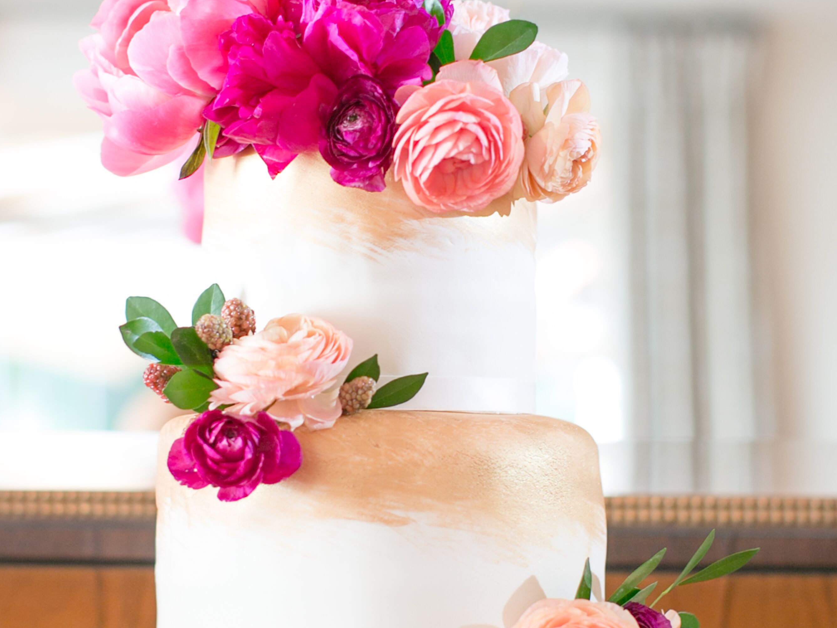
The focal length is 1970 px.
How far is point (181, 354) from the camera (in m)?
0.86
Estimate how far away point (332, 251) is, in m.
0.89
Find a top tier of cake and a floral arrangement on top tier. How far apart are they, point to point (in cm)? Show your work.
Top tier of cake: at (384, 277), depth ≈ 88.7 cm
Floral arrangement on top tier: at (335, 76), depth ≈ 85.6 cm
Offset across the image ≈ 8.8 cm
Depth offset = 88.7 - 85.6 = 3.1 cm
Distance = √(offset across the image² + depth offset²) = √(8.8² + 3.1²) = 9.3 cm
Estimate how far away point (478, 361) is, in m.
0.90
